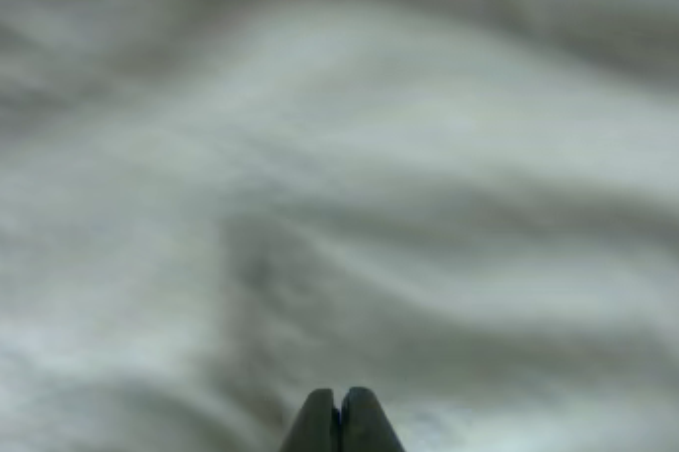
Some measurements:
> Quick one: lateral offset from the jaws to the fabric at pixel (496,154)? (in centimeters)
4.9 right
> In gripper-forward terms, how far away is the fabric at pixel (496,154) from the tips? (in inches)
5.0
